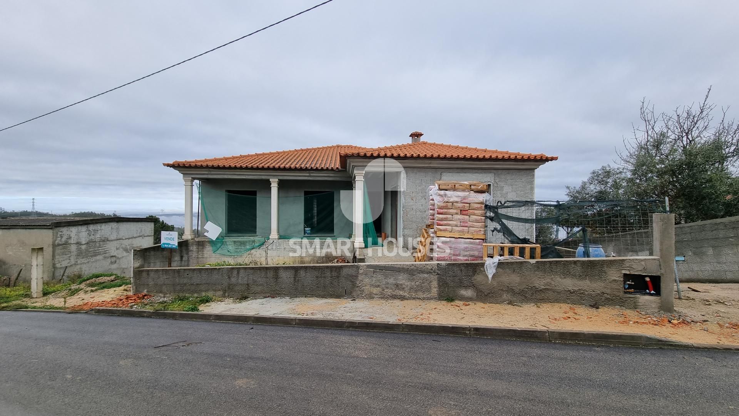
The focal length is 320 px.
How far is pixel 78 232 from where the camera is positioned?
1348 centimetres

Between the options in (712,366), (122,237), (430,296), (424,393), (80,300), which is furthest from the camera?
(122,237)

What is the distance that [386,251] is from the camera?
997cm

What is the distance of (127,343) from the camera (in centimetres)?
524

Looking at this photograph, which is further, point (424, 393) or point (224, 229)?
point (224, 229)

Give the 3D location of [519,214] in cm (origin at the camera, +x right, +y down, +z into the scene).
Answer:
(449, 20, 965)

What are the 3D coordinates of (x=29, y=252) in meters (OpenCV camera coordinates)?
(-13.94, 1.82, 13.20)

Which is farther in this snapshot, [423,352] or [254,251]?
[254,251]

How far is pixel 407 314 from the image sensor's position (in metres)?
6.01

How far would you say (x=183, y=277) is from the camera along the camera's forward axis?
8.23 m

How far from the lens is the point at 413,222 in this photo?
1010 centimetres

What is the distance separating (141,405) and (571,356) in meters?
5.10

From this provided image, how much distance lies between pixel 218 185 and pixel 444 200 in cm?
968

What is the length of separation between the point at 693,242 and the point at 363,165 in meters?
9.19

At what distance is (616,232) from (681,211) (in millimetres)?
5942

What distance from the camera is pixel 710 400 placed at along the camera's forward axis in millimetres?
3174

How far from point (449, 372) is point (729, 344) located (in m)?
4.22

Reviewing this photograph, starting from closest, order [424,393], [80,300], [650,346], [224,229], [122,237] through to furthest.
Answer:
[424,393]
[650,346]
[80,300]
[224,229]
[122,237]

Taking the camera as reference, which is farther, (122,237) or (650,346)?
(122,237)

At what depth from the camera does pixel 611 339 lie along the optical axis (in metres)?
4.88

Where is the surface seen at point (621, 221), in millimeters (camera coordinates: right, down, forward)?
(5503, 290, 7020)

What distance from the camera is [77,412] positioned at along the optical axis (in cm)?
304

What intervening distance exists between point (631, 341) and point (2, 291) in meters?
18.3
